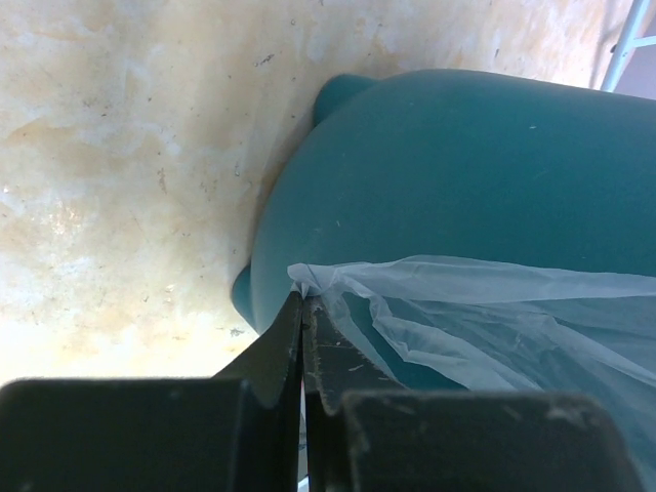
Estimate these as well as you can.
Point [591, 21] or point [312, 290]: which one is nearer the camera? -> point [312, 290]
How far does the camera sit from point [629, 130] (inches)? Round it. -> 6 inches
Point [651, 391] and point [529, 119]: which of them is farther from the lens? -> point [529, 119]
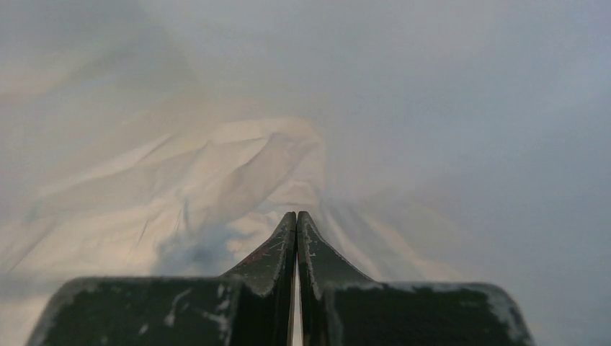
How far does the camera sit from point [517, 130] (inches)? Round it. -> 11 inches
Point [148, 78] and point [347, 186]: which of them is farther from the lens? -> point [148, 78]
